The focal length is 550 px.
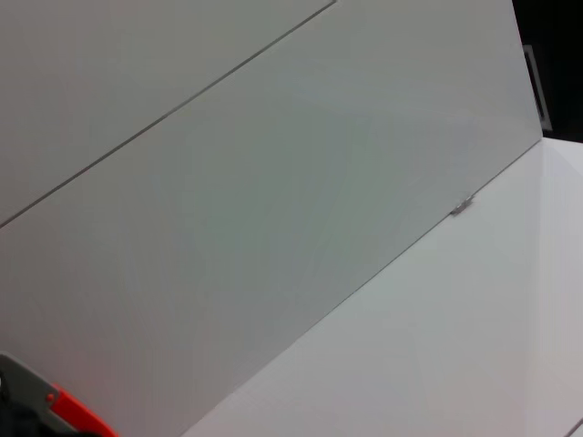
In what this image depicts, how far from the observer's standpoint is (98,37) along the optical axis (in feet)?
2.03

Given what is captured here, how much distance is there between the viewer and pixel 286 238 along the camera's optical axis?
80.7 cm

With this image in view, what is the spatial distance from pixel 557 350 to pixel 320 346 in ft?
1.07

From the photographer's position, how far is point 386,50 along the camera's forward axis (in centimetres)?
80.2

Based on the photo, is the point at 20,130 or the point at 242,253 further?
the point at 242,253

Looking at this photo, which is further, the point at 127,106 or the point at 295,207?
the point at 295,207

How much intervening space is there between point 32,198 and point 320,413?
0.45m

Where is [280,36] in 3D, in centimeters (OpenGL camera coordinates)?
(-2.3, 23.9, -72.2)

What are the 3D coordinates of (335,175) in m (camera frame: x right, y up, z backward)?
(0.057, 0.067, -0.819)

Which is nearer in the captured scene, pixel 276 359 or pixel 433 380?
pixel 433 380

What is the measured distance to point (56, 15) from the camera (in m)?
0.59

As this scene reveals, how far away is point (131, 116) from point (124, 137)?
0.03m

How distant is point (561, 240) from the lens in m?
0.79

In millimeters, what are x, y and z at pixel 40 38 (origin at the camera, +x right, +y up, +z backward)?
(-274, 194, -594)

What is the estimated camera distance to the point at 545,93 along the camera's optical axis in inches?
123.08

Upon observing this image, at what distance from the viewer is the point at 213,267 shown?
76.4cm

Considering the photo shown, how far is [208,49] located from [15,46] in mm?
211

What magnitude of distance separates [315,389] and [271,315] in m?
0.13

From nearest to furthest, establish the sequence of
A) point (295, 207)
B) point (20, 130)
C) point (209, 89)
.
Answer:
point (20, 130) < point (209, 89) < point (295, 207)

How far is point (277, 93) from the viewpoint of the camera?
29.10 inches

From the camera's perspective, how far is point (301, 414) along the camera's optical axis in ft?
2.45

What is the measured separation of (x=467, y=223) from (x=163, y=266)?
49.8 cm

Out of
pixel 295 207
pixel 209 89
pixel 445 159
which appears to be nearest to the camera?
pixel 209 89
